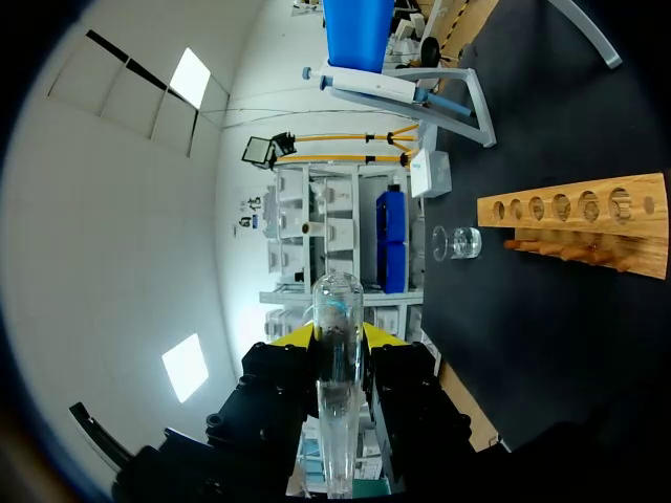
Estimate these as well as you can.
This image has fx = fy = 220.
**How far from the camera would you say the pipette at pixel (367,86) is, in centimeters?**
22 centimeters

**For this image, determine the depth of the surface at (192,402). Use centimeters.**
153 centimeters

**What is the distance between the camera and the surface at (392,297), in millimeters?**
1844 millimeters

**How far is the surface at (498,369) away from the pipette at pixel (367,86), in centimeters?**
46 centimeters

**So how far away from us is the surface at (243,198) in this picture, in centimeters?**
238 centimeters

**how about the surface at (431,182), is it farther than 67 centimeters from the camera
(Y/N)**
N

